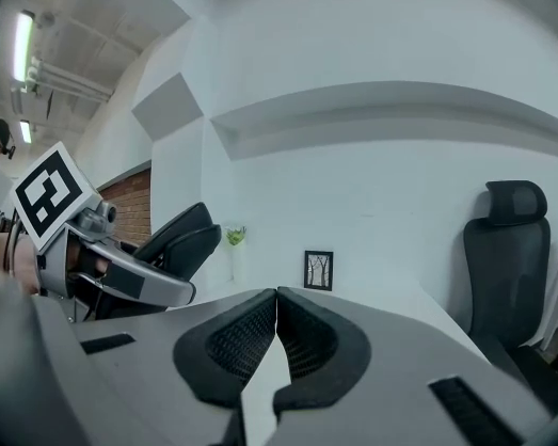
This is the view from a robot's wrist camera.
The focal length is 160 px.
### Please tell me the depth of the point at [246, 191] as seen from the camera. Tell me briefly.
Maybe 70.9 cm.

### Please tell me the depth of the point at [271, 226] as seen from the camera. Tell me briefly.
Maybe 68.3 cm.

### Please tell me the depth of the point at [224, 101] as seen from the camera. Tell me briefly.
Maybe 53.3 cm.

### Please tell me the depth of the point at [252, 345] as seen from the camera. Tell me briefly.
Maybe 7.7 cm.

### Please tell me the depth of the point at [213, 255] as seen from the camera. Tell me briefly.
Maybe 61.7 cm.

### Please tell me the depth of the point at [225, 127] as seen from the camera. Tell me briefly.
Maybe 64.8 cm.

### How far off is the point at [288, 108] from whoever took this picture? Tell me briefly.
Roughly 53.5 cm.

